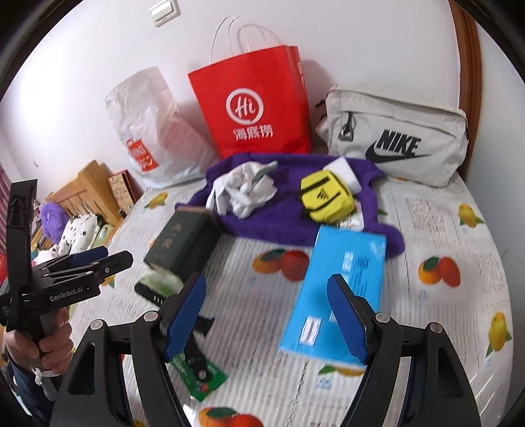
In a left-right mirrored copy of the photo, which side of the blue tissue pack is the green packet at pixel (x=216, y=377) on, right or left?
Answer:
right
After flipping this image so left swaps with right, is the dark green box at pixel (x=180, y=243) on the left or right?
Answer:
right
